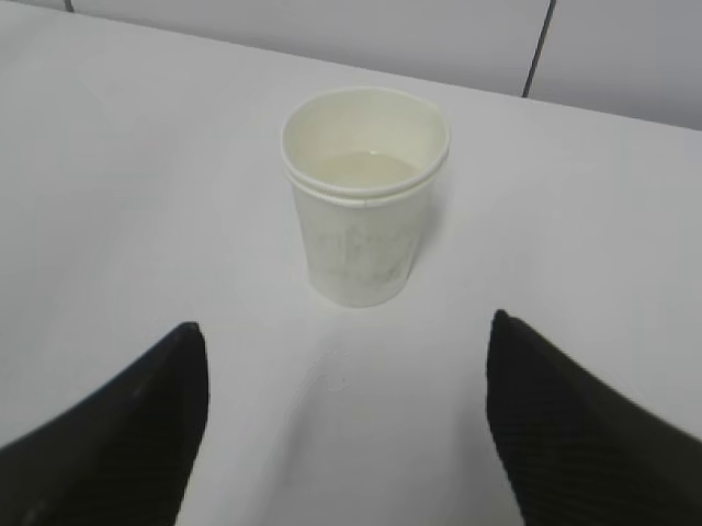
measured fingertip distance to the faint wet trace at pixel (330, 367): 13.6 centimeters
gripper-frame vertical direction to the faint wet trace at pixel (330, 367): down
